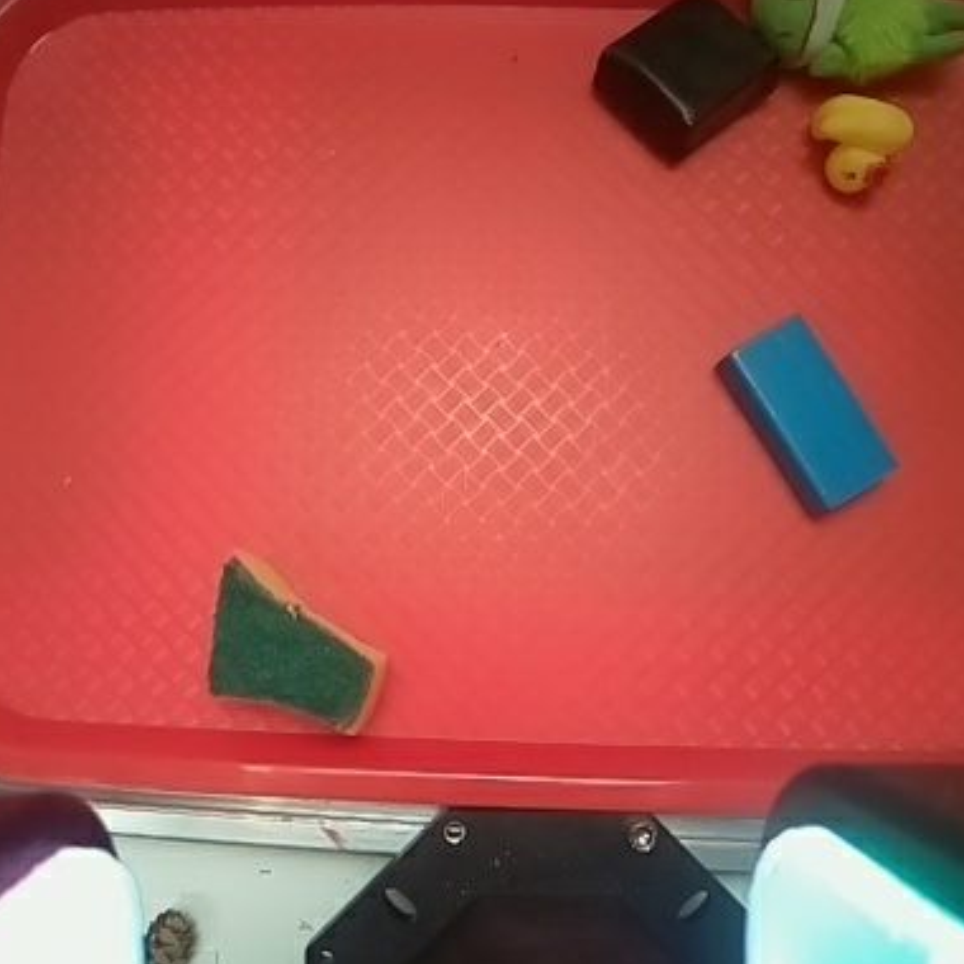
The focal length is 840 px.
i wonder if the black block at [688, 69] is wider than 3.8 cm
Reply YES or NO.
YES

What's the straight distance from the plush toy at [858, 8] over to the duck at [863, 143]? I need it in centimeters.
4.8 cm

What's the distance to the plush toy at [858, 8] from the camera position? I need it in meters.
0.270 m

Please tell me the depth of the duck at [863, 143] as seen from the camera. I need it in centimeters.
27.3 cm

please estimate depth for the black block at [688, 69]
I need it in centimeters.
27.8 cm

